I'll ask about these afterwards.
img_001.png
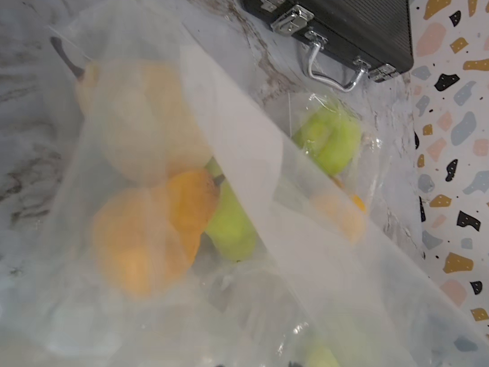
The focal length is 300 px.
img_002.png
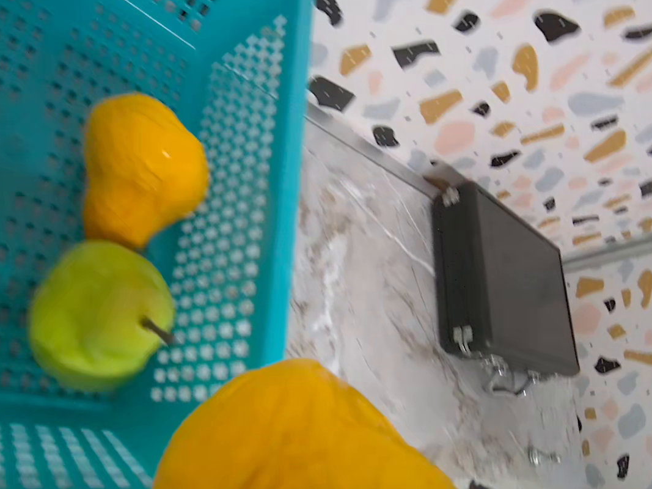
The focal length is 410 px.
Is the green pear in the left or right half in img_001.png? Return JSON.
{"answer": "right"}
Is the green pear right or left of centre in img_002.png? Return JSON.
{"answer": "left"}
